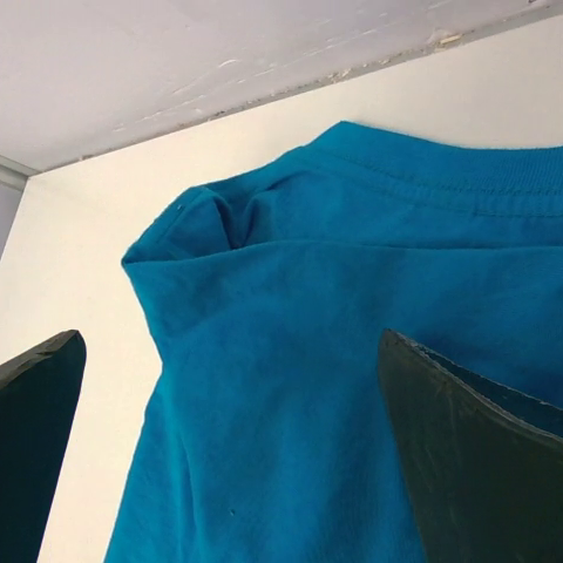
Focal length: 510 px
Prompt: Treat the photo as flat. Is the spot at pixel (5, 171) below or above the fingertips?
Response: above

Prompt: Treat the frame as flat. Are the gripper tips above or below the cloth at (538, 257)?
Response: below

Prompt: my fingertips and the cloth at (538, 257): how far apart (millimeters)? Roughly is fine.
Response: 87

